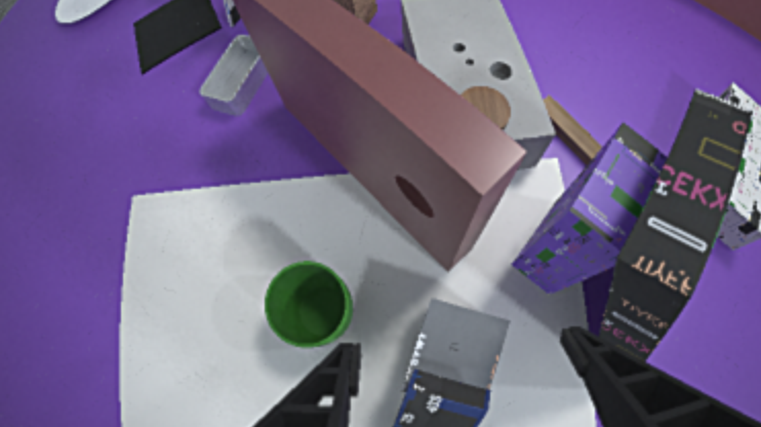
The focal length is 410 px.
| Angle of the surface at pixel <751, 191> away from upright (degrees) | 90 |
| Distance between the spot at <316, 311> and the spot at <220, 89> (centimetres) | 24 |
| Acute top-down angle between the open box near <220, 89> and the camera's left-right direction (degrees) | 68 |
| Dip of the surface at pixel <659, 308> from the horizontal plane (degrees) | 90 |
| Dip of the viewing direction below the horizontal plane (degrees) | 71 |
